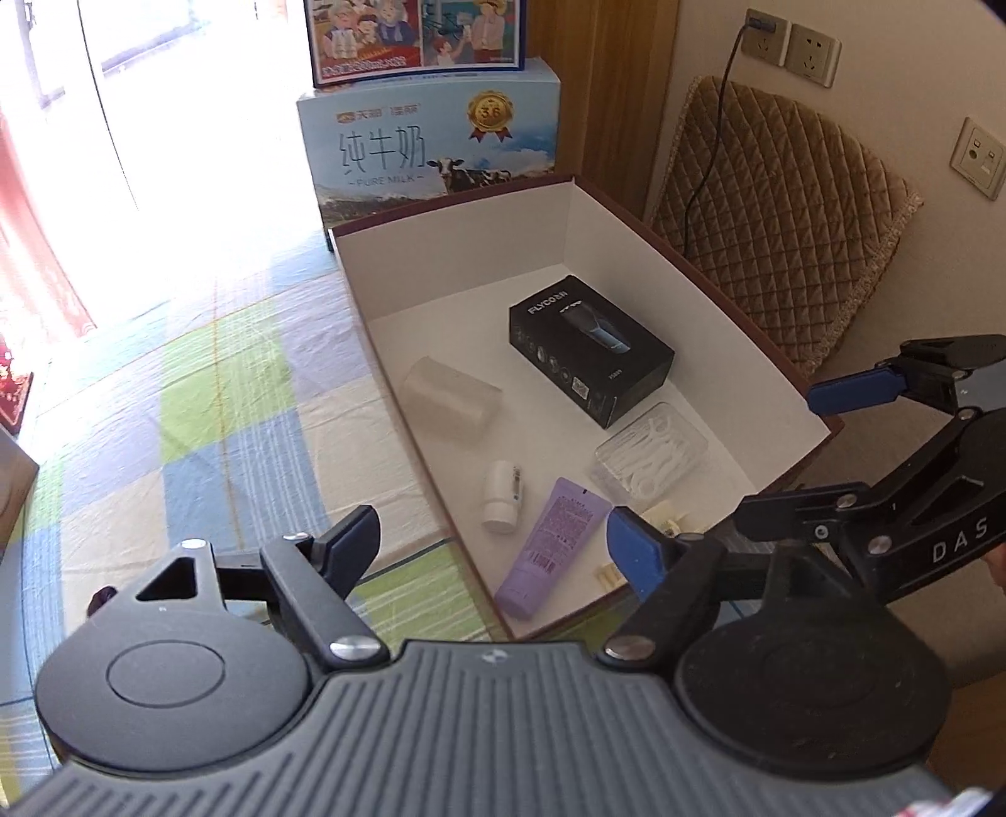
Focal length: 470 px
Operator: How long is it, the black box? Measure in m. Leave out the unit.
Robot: 0.129
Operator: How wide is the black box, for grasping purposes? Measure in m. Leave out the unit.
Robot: 0.087
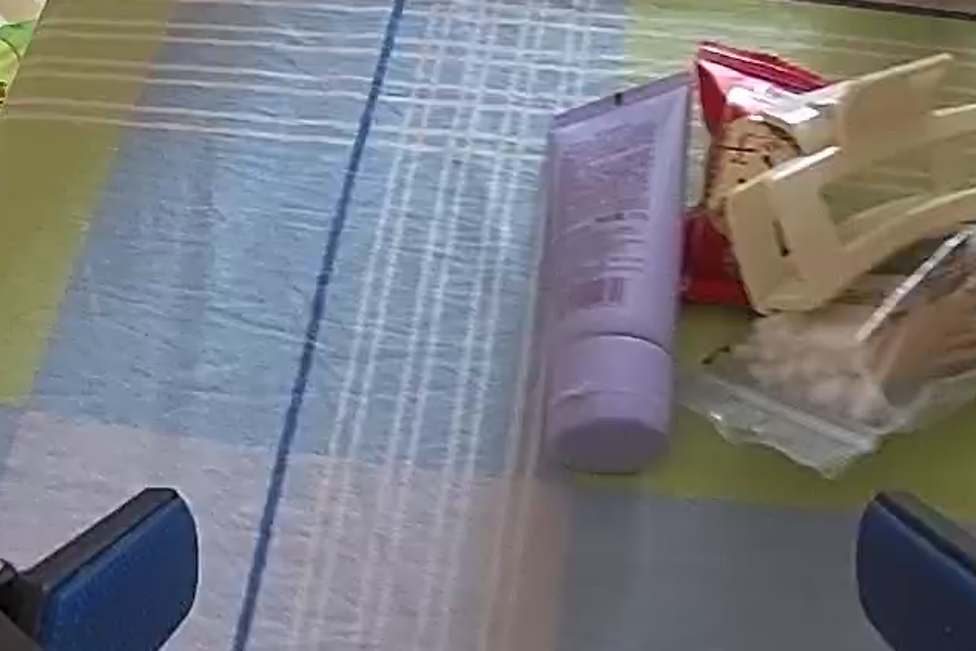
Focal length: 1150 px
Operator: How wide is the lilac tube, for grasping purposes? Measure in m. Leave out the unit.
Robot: 0.034
